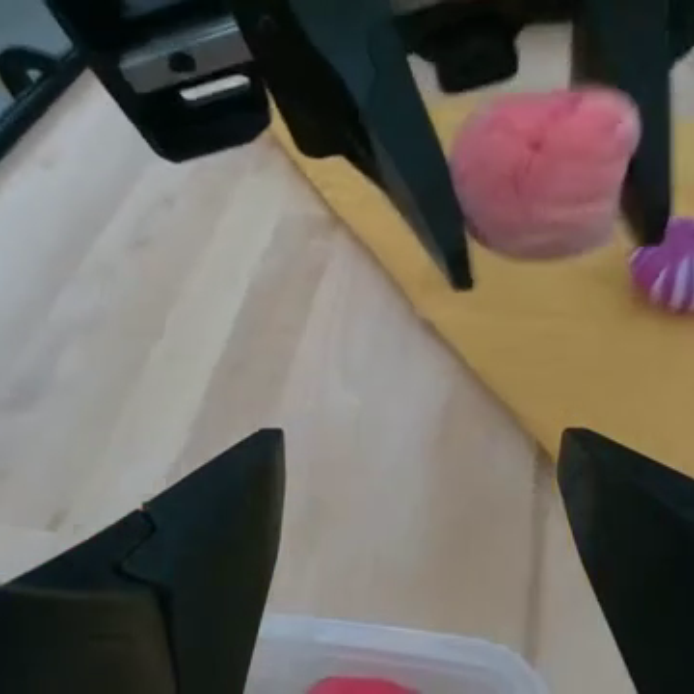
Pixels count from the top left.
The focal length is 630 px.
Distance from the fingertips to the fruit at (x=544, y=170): 52 millimeters.
